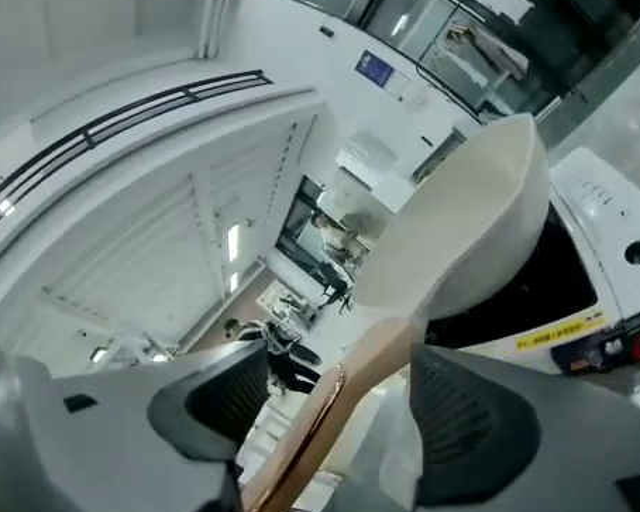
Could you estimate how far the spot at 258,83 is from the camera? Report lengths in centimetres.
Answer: About 256.9 cm.
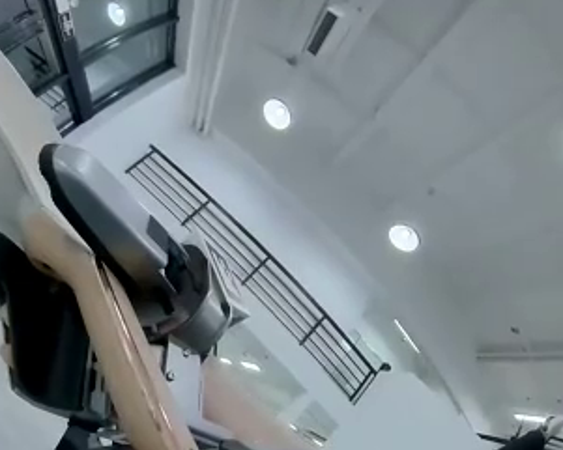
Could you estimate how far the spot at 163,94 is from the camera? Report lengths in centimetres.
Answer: About 436.9 cm.
